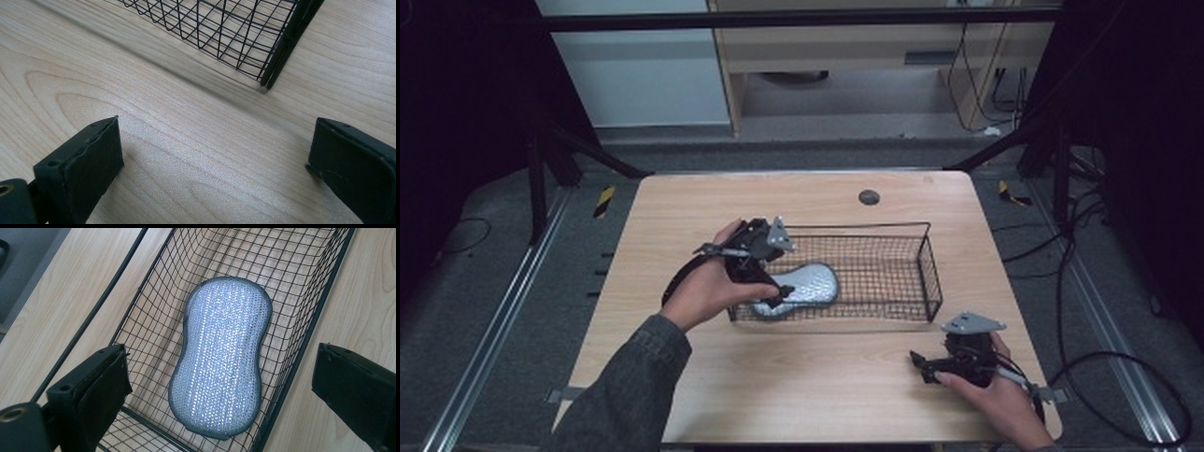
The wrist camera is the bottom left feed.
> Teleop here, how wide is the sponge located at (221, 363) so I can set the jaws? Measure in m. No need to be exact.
0.08 m wide.
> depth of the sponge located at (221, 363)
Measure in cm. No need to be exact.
It's 21 cm away.
